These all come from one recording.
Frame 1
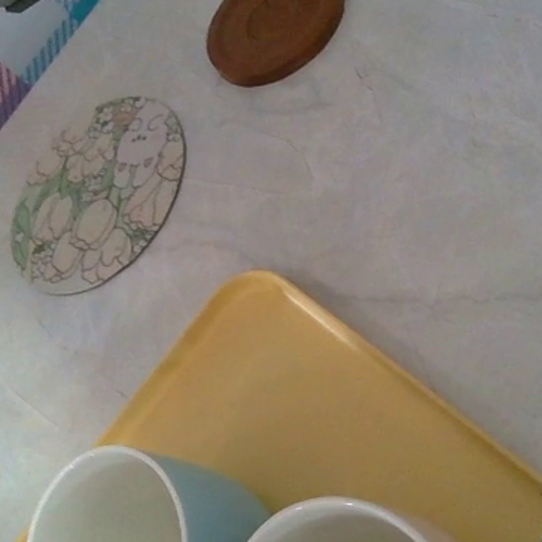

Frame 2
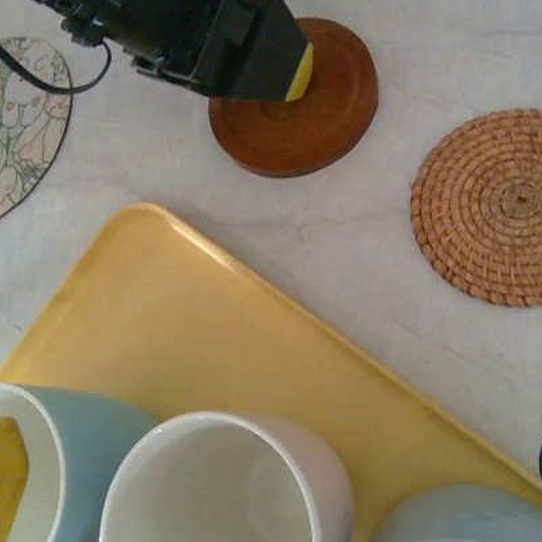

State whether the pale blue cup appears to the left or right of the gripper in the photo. left
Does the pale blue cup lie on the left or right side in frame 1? left
